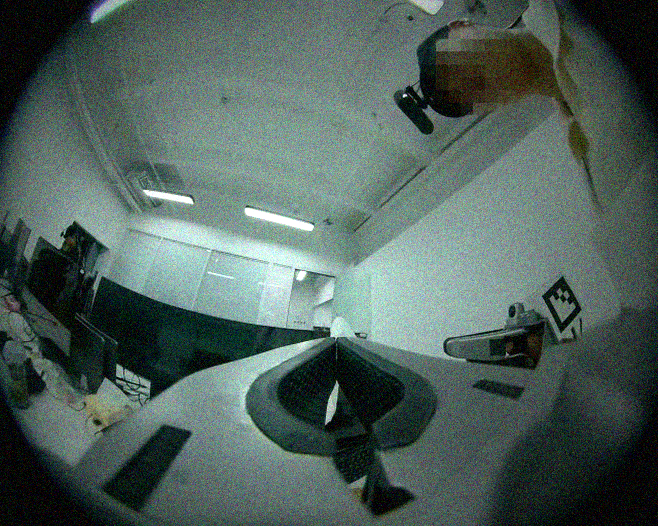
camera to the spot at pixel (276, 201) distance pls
Approximately 3.04 m.

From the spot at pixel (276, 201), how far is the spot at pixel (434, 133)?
About 3.03 m.

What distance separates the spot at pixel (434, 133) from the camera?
That's 1.52 m.

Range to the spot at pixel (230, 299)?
Its depth is about 2.39 m.

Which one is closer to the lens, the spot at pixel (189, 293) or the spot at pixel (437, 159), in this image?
The spot at pixel (437, 159), I think.

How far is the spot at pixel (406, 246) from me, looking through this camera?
That's 1.96 m.

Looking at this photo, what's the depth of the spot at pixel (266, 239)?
Maybe 3.05 m.

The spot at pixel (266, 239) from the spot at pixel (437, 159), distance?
roughly 3.27 m

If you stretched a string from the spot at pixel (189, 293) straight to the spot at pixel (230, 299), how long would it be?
Around 0.76 m.

